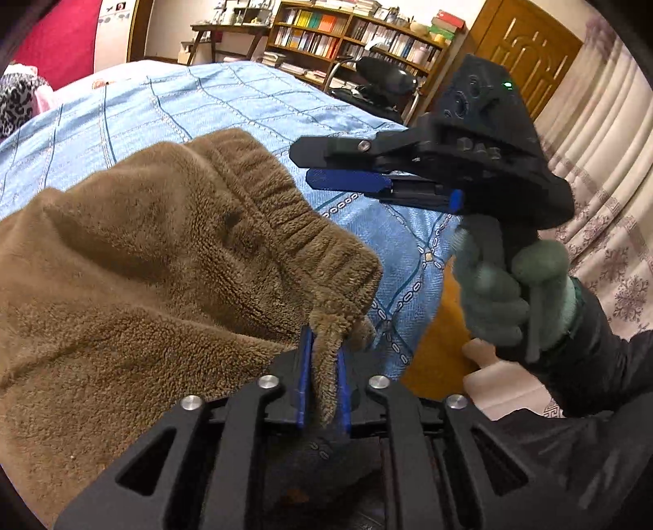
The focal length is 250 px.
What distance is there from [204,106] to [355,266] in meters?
0.493

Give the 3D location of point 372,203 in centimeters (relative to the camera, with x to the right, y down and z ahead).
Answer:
(6.2, -8.3, 30.7)

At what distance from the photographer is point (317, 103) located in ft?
1.716

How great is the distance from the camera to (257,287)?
11.8 centimetres

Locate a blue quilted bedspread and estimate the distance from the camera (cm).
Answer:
(229,102), 42.5 cm

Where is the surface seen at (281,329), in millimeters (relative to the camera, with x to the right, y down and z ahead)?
(-20, 29, 118)

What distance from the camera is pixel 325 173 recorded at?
163 mm

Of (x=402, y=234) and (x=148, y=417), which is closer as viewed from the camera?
(x=148, y=417)

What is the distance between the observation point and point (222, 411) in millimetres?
64

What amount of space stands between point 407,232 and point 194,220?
26.5cm

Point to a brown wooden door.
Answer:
(526,61)

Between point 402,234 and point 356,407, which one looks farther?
point 402,234

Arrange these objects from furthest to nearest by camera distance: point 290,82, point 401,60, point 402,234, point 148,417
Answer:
point 401,60, point 290,82, point 402,234, point 148,417

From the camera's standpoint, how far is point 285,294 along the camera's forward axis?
4.83 inches

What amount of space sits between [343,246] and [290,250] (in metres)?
0.027

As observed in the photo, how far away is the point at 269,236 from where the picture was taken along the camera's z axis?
0.124 m

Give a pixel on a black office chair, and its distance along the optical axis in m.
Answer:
(376, 82), 1.296 m

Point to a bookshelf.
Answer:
[350,32]

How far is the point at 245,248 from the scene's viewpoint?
0.119 m

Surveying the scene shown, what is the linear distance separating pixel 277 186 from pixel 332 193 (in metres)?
0.166

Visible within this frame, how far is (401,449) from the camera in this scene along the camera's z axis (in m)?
0.045
